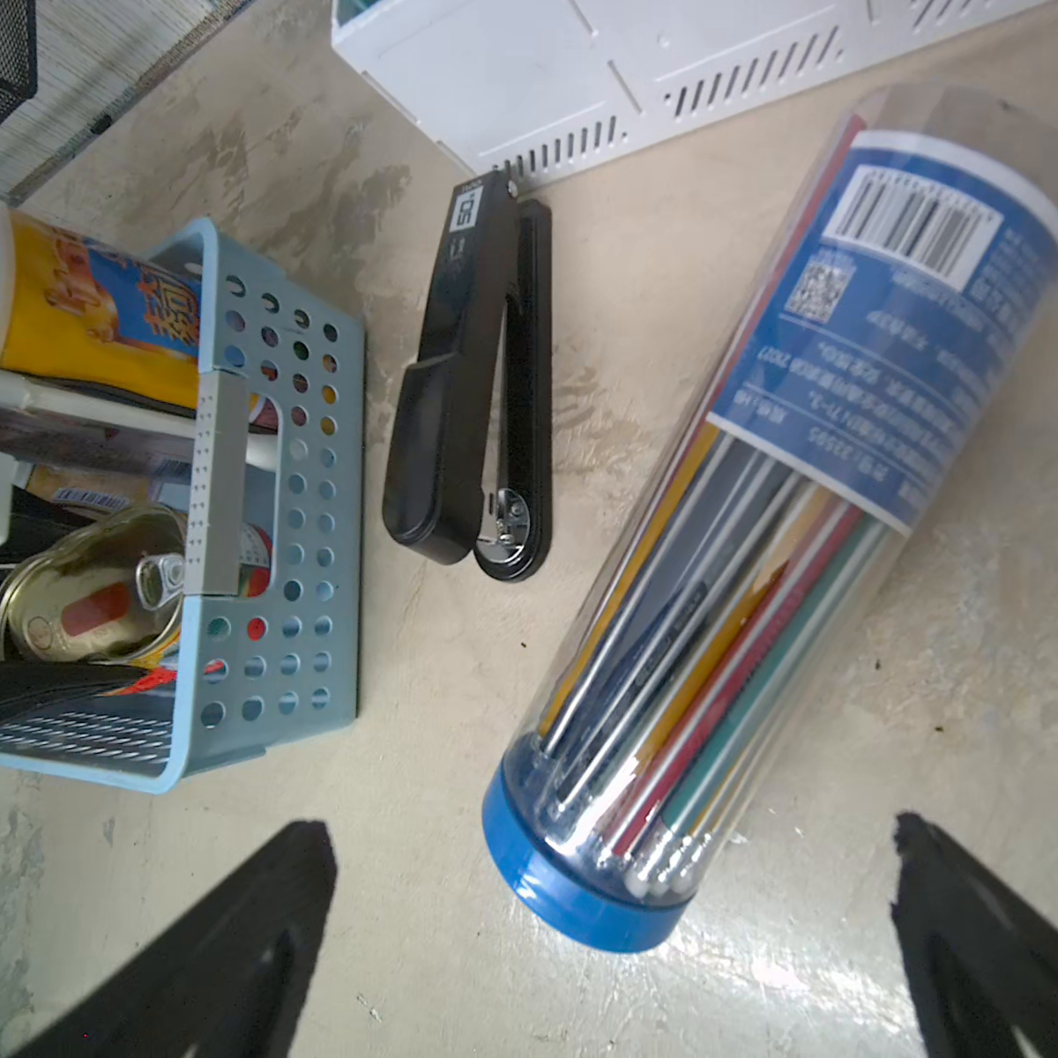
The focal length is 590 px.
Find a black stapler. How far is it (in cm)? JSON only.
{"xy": [469, 494], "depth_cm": 20.7}
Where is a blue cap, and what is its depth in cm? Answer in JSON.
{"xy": [610, 923], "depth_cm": 15.1}
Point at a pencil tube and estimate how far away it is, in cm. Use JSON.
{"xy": [933, 229], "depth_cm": 12.7}
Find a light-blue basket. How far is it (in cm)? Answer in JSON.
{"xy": [280, 346], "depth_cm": 26.6}
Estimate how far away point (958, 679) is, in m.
0.17
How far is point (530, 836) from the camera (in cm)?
15.7
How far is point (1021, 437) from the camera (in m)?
0.17
